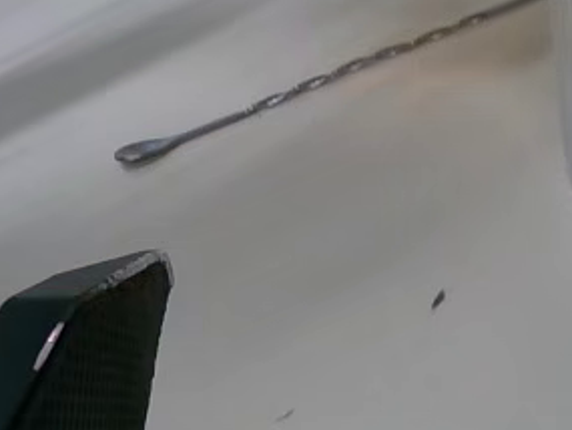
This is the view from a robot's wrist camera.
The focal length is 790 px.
Looking through the camera, pixel (472, 71) is about 34.2 centimetres away.
In this image, the depth of pixel (9, 402) is roughly 6.6 centimetres.
The depth of pixel (372, 322) is 25.6 centimetres.
As far as I can tell, pixel (462, 125) is 31.7 centimetres from the camera.
The vector from pixel (462, 125) to pixel (484, 370) has a length of 12.1 centimetres.
For pixel (484, 370) versus pixel (404, 264), the deeper object is pixel (404, 264).
Pixel (376, 292) sits 26.5 centimetres from the camera.
The Euclidean distance from pixel (376, 292) to pixel (472, 71) measures 12.8 centimetres.
